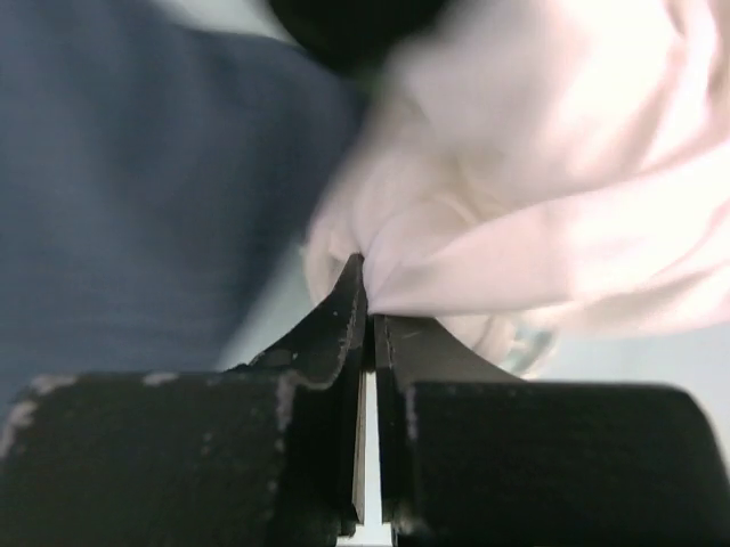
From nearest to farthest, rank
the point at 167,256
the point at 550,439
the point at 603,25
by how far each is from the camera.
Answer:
the point at 550,439 < the point at 603,25 < the point at 167,256

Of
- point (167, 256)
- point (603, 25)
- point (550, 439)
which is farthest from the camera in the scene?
point (167, 256)

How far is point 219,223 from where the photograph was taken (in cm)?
20.3

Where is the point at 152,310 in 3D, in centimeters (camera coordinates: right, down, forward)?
(-9.6, 1.5, 19.6)

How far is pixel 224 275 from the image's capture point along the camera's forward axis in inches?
8.07

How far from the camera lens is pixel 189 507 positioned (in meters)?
0.03

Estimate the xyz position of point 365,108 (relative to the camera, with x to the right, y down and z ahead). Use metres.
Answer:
(-0.002, -0.076, 0.202)

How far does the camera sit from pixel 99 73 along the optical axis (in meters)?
0.26

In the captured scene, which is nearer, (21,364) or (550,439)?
(550,439)

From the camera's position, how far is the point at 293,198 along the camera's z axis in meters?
0.21

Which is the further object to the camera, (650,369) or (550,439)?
(650,369)

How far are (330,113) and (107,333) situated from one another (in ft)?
0.45

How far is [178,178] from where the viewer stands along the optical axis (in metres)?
0.20

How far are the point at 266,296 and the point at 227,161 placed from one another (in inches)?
2.54

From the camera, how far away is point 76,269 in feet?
0.61

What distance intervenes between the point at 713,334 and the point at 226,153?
9.66 inches

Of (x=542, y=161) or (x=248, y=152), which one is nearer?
(x=542, y=161)

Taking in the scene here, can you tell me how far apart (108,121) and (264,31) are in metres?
0.08

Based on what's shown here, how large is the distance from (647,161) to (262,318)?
16.8 centimetres

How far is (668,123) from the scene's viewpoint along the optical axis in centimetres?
15.6

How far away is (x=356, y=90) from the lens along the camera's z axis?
203 mm

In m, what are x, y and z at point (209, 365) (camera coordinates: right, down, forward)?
(-0.074, 0.041, 0.205)

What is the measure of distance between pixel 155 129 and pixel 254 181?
47 millimetres
